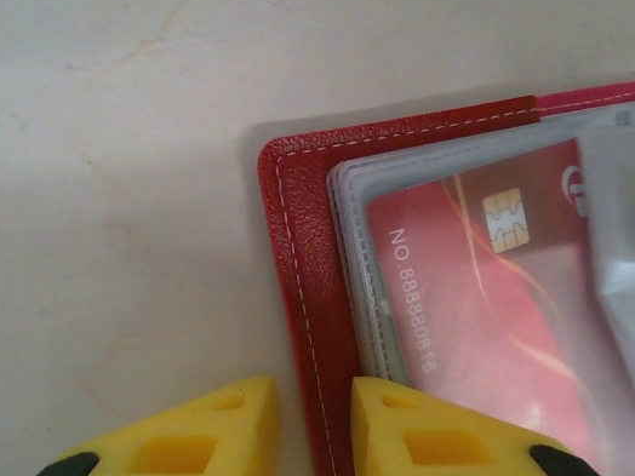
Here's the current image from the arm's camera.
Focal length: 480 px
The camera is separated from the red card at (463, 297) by 9cm.
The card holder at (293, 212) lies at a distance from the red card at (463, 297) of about 4cm.
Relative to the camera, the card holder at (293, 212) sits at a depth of 9cm.
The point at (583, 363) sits 10cm from the camera.
